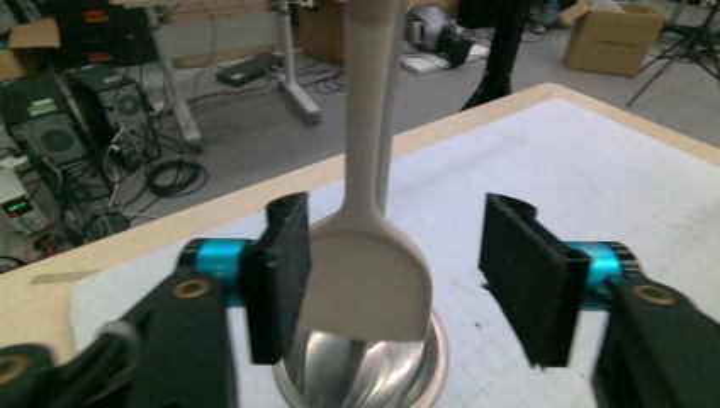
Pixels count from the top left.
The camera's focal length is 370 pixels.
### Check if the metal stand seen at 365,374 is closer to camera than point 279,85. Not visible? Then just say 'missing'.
yep

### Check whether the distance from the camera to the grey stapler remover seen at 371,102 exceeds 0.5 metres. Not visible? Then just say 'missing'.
missing

